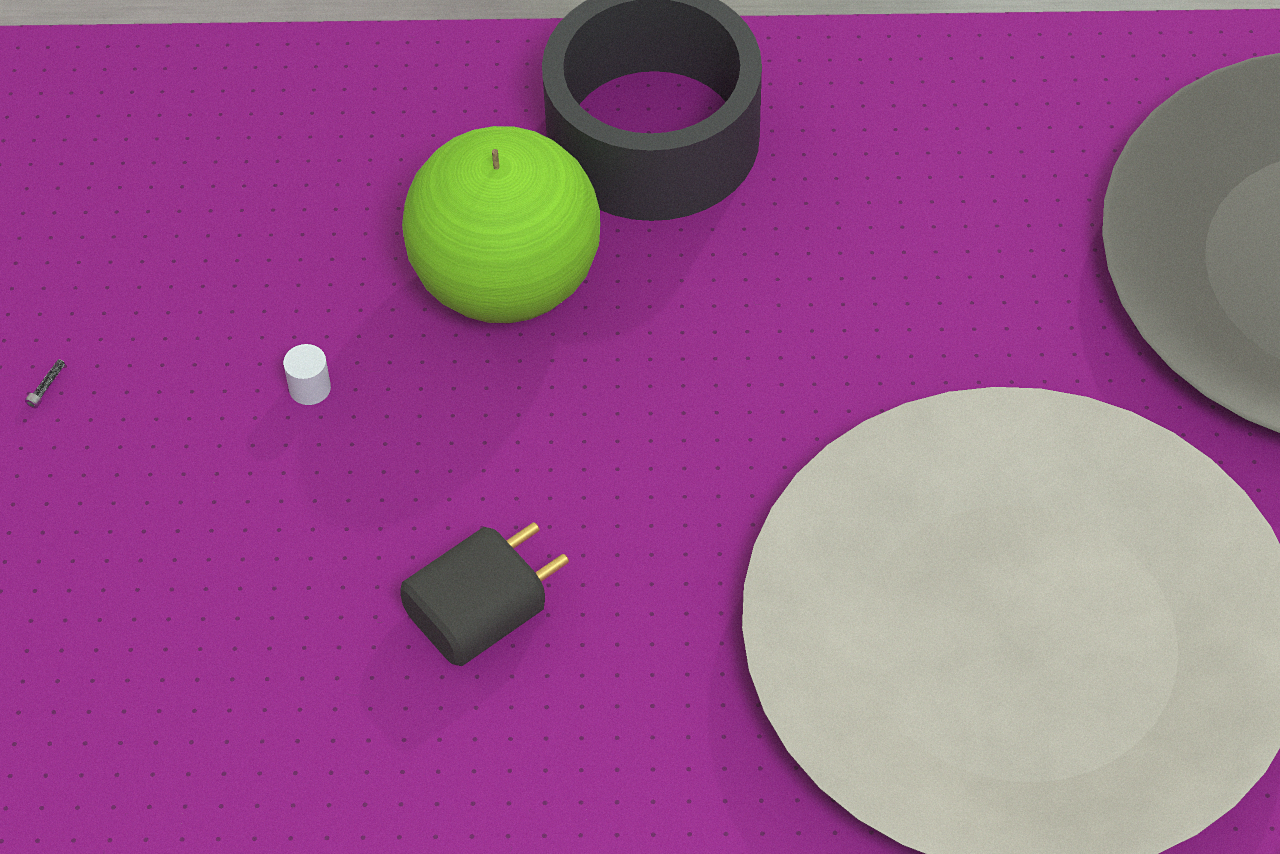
What distance separates the charger at 476,593 from the camera in cm?
109.5
Checking: how far is the charger at 476,593 from the cap at 307,374 in cm?
13.1
Please verify whether the lens is less than 250 cm from point 1002,626.
Yes.
What is the Euclidean distance between the bolt at 44,385 and point 1165,584 in cm?
46.7
distance from camera to point 411,535 in cm?
114.0
I need to know if the cap at 307,374 is closer than 300 cm to the camera.
Yes.
